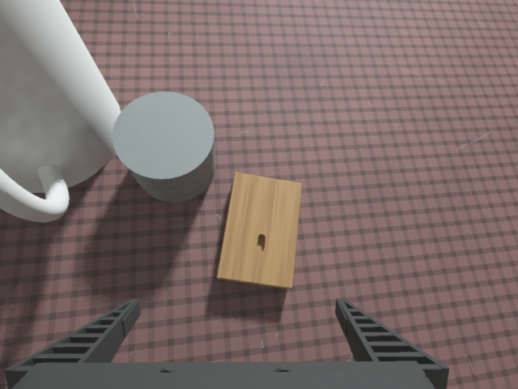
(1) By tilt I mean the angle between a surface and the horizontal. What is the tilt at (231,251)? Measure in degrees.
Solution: 0
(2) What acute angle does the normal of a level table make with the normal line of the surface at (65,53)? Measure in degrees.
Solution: 90
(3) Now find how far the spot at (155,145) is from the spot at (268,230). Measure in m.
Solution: 0.078
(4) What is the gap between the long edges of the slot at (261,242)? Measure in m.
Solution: 0.004
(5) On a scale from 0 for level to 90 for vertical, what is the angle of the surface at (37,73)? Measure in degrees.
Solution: 90
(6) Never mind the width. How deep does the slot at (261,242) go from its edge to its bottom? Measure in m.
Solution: 0.004
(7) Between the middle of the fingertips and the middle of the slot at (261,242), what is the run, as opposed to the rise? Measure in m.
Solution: 0.036
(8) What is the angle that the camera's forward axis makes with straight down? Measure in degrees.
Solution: 19
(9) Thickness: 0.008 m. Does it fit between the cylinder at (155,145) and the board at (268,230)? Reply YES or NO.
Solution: YES
